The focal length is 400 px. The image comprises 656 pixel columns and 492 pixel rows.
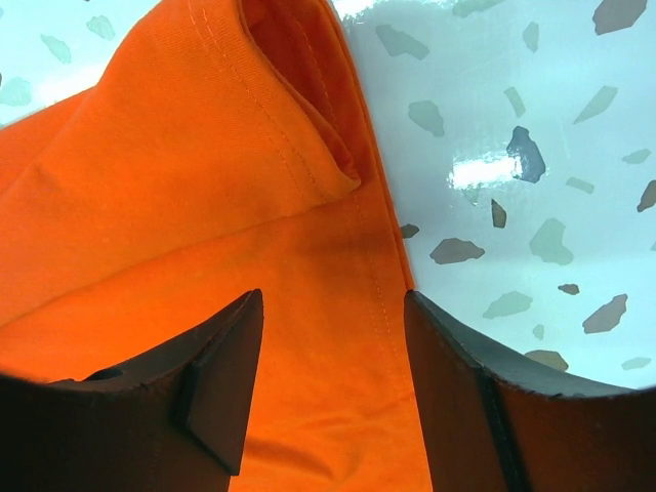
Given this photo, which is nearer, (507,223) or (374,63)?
(374,63)

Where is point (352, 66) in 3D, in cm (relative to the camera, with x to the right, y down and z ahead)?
(0.5, -6.3, 13.6)

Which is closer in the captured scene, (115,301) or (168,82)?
(168,82)

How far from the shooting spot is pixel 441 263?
0.168 metres

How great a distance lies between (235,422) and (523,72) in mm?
141

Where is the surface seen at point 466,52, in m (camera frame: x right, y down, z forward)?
(0.043, -0.066, 0.132)

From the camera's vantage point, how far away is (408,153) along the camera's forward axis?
0.149 m

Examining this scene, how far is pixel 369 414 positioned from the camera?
0.211m

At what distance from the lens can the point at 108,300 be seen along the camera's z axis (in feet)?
0.639

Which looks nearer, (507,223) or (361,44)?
(361,44)

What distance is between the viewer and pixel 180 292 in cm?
18.9

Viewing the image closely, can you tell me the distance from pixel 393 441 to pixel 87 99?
0.211m

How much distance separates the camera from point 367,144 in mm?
145

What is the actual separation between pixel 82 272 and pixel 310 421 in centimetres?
13.5

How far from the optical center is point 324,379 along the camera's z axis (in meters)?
0.203

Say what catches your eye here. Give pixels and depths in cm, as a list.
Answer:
- stitched hem (295, 162): 14.1 cm

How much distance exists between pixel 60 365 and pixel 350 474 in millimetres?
174

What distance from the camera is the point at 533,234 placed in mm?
158
